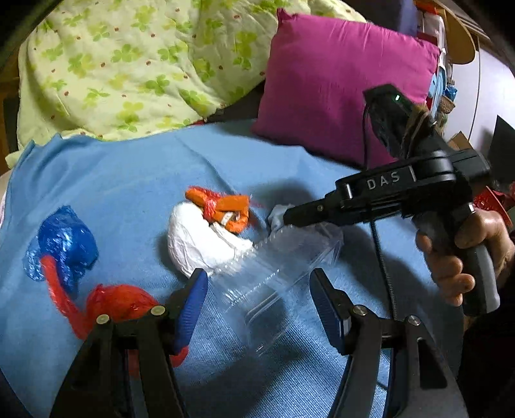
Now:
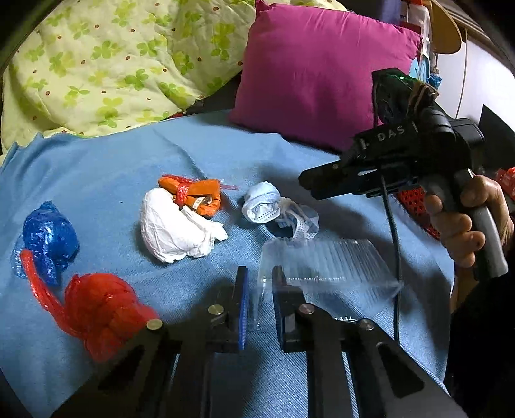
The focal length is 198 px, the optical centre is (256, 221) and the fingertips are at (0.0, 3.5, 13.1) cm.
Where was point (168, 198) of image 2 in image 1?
[198, 214]
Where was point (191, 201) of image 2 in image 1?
[219, 216]
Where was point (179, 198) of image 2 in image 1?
[207, 212]
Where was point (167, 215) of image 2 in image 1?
[197, 233]
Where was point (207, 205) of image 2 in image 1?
[235, 221]
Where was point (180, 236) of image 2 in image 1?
[210, 254]
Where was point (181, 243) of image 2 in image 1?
[210, 261]
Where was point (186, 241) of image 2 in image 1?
[216, 259]
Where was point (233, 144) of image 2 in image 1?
[258, 156]
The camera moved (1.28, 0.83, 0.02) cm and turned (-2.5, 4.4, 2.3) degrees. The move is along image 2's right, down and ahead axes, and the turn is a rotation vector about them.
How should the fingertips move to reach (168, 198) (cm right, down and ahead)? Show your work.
In image 1: (198, 214)
Lens distortion: too large to triangulate
Depth by eye ~ 14.1 cm
Right of the camera ~ -6.8 cm
Down from the camera ~ -1.8 cm
Offset = (right, down, depth) - fingertips = (-6.8, -1.8, 14.1) - (0.0, 3.5, 13.1) = (-6.8, -5.3, 1.0) cm
Is that point where the fingertips would close? no
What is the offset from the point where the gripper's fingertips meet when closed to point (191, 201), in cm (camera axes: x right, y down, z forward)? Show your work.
In image 1: (219, 216)
Lens distortion: too large to triangulate
Depth by eye ~ 18.8 cm
Right of the camera ~ -6.5 cm
Down from the camera ~ -2.0 cm
Offset = (right, down, depth) - fingertips = (-6.5, -2.0, 18.8) - (0.0, 3.5, 13.1) = (-6.5, -5.5, 5.7) cm
Is that point where the fingertips would close? no
